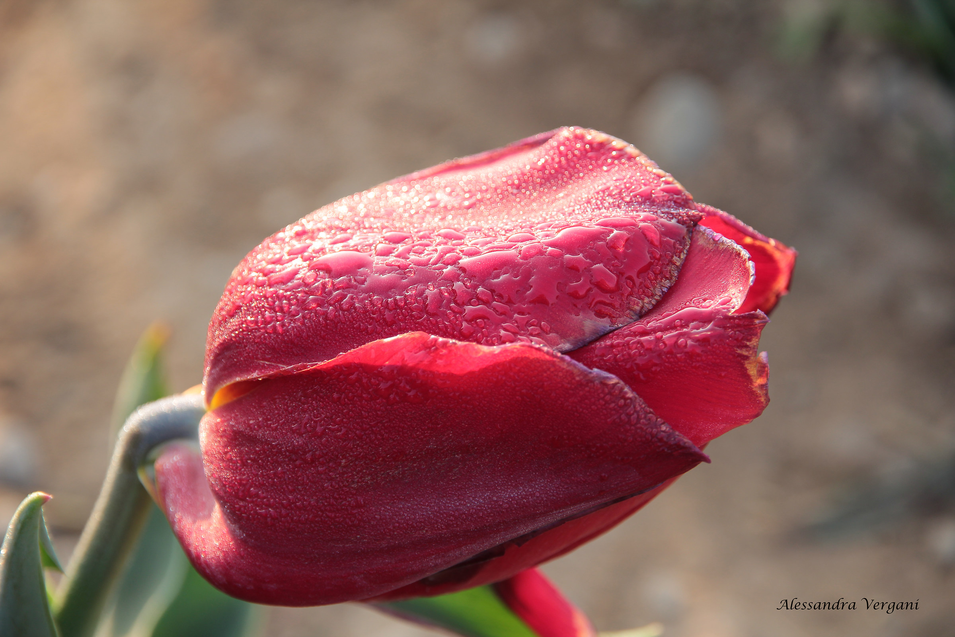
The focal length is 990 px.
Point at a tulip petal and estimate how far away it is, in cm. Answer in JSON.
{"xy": [404, 466], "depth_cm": 8.7}
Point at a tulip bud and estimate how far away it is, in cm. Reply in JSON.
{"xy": [466, 372], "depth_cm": 8.3}
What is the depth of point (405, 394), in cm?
8.5
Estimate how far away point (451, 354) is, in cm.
8.2
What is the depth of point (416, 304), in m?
0.087
